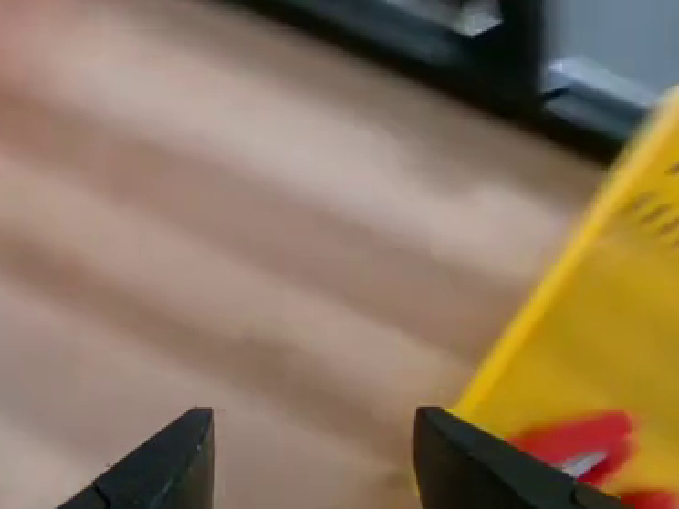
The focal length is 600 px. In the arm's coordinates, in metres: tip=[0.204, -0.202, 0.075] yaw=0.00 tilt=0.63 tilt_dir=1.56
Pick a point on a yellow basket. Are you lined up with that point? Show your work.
Yellow basket: at (676, 329)
Spot straight below the gripper: (298, 460)
Offset right in the image ~ 0.138 m
Offset up in the image ~ 0.048 m
Image right, in the arm's axes = (cos(yaw), sin(yaw)) = (cos(0.00), sin(0.00)) = (1.000, 0.000)
Image up, in the arm's axes = (-sin(yaw), cos(yaw)) = (0.000, 1.000)
Move = offset right * image right + offset up * image up = 0.138 * (1.000, 0.000) + 0.048 * (0.000, 1.000) = (0.138, 0.048) m
Goal = tip + move = (0.204, -0.202) + (0.138, 0.048) = (0.342, -0.154) m
Length of the move = sqrt(0.138**2 + 0.048**2) = 0.146 m
Lined up (within 0.02 m)? 0.146 >= 0.02, so no
